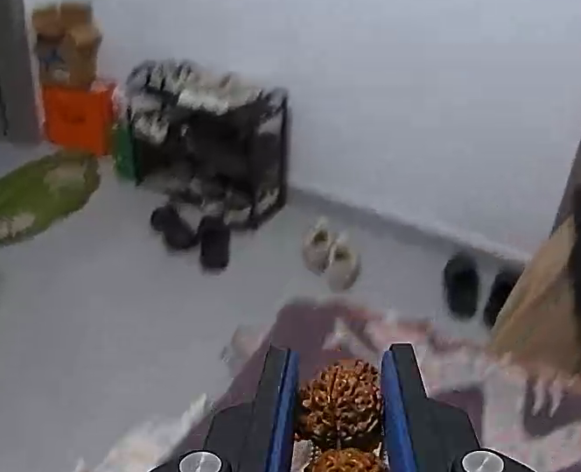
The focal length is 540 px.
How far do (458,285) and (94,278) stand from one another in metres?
1.229

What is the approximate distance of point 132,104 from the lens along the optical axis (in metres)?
2.059

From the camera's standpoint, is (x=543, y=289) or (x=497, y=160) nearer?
(x=543, y=289)

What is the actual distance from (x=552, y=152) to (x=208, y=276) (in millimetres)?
1197

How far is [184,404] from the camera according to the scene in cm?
138.7

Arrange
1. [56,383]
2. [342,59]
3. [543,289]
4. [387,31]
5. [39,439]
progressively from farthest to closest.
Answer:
1. [342,59]
2. [387,31]
3. [56,383]
4. [39,439]
5. [543,289]

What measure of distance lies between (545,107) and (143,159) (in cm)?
158.0

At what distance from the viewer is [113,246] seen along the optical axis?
191.2 cm

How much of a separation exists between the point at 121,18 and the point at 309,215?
1.198 metres

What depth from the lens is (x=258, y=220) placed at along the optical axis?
2030 mm

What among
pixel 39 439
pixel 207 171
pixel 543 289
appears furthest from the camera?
pixel 207 171

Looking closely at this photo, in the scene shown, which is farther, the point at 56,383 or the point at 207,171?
the point at 207,171

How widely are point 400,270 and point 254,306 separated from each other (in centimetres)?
53.2

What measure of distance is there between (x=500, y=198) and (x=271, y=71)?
3.062 feet

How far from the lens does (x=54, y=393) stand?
53.66 inches

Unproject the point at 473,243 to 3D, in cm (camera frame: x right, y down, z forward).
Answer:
(65.7, 3.0, 186.5)

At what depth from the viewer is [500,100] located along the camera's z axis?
155.5 centimetres

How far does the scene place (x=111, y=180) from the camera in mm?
2280

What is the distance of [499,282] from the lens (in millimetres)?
1730

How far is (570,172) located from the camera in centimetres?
154.7

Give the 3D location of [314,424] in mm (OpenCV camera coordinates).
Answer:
(5, 41, 113)

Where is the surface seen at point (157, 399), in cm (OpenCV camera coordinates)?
(-36.6, 44.2, 139.0)

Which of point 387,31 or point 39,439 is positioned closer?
point 39,439
